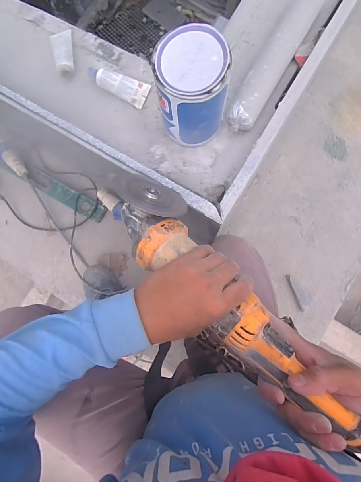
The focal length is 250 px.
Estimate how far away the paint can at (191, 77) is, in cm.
37.1
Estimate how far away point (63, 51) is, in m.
0.447
